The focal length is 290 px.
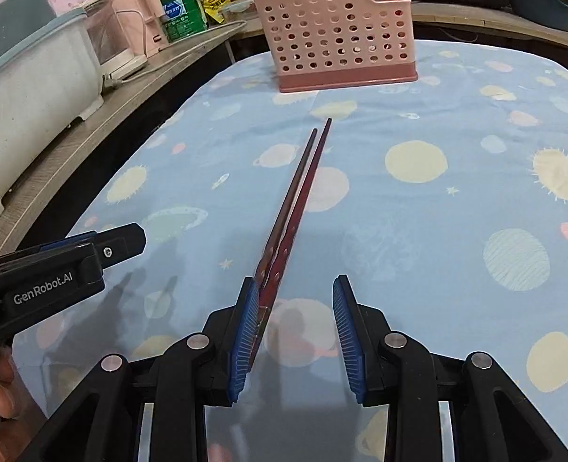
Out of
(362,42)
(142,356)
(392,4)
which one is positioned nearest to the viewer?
(142,356)

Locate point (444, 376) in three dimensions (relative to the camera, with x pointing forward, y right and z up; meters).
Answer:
(0.066, 0.045, -0.042)

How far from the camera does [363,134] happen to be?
25.0 centimetres

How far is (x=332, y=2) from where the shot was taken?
247 mm

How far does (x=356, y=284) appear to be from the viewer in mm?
164

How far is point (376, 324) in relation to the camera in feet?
0.28

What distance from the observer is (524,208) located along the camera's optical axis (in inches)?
6.09

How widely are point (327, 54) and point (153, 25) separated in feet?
1.89

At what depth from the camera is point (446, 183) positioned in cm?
18.9

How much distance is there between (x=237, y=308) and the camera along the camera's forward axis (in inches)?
3.85

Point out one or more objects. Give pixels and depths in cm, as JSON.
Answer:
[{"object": "pink utensil basket", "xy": [340, 35], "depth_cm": 27.7}, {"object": "pink kettle", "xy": [131, 25], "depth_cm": 52.6}]

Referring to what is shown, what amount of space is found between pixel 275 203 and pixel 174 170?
144 millimetres

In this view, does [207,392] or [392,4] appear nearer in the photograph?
[207,392]

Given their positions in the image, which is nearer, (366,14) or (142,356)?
(142,356)

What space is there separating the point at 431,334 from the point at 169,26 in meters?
0.89

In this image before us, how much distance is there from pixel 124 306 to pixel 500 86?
46.1 centimetres

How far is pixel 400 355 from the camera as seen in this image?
7.0 cm

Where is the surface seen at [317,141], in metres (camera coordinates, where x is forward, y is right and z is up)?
(0.262, 0.031, 0.083)
